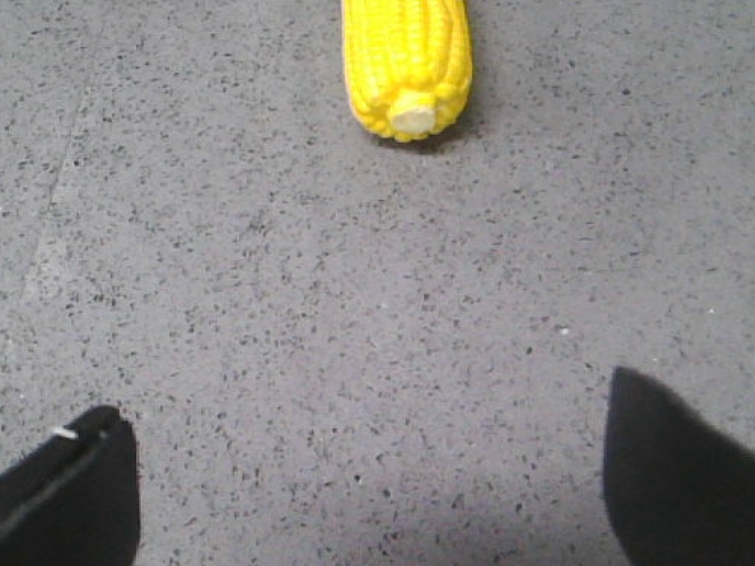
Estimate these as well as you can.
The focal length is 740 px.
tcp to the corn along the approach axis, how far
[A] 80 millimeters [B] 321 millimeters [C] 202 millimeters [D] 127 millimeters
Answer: [C]
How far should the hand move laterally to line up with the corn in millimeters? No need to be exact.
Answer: Right: 12 millimeters
